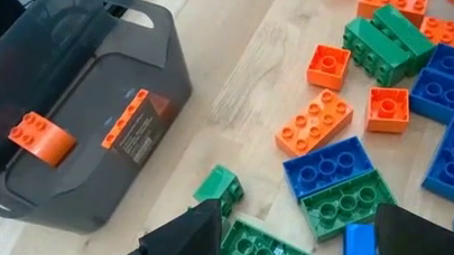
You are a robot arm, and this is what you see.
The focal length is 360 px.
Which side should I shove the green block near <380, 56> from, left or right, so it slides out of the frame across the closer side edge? left
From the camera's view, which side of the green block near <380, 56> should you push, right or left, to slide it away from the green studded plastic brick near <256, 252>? left
